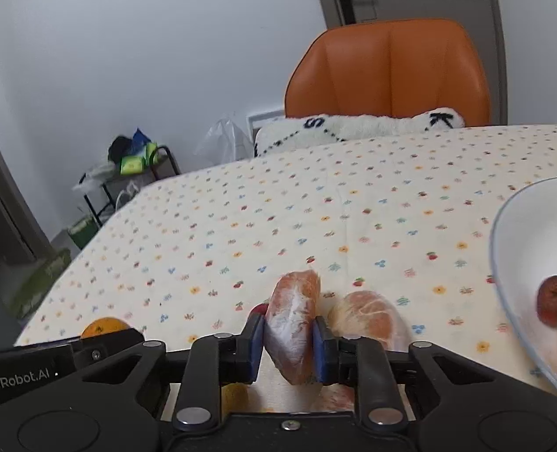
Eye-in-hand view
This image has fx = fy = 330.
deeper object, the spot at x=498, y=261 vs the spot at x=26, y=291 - The spot at x=26, y=291
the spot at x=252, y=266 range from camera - 254 millimetres
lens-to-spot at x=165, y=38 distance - 1448 millimetres
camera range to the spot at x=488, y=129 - 363 millimetres
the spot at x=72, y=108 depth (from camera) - 1725 millimetres
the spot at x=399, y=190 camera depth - 290 millimetres
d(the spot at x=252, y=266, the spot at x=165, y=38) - 1673 millimetres
